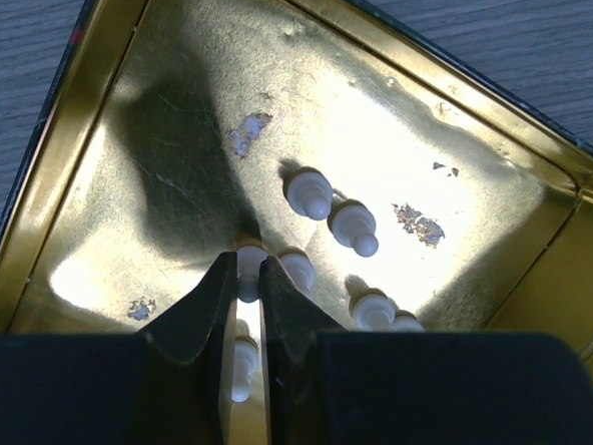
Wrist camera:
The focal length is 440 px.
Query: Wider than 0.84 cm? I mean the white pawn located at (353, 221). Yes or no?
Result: yes
